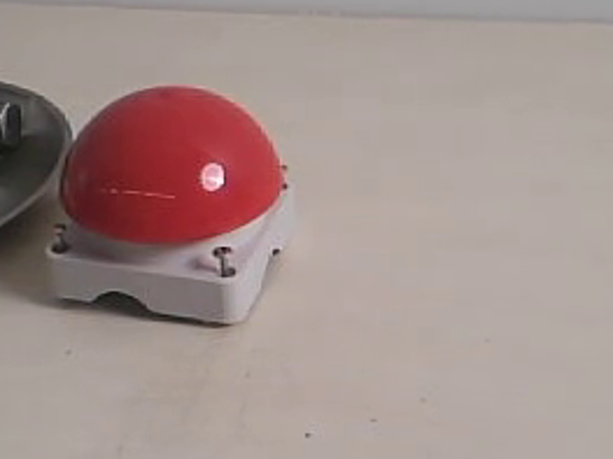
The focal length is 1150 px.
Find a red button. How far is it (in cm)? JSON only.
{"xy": [171, 166], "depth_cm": 43.5}
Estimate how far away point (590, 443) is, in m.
0.38
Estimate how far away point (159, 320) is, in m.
0.45
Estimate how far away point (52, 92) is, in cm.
65.4
